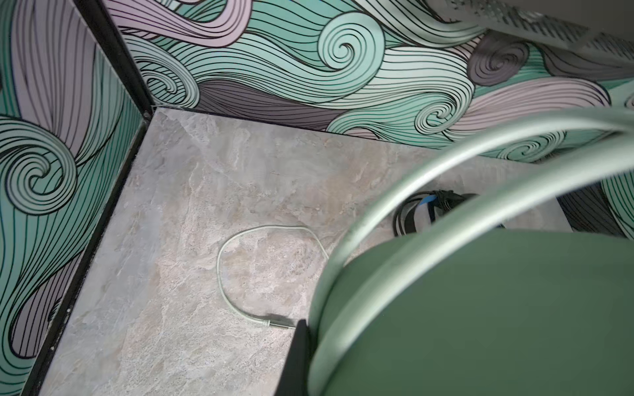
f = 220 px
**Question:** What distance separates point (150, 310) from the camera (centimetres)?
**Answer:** 37 cm.

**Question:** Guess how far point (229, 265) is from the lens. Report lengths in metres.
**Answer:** 0.42 m.

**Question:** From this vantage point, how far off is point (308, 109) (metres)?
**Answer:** 0.56 m.

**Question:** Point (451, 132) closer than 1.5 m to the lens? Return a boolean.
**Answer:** True

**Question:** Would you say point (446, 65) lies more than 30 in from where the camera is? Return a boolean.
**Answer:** False

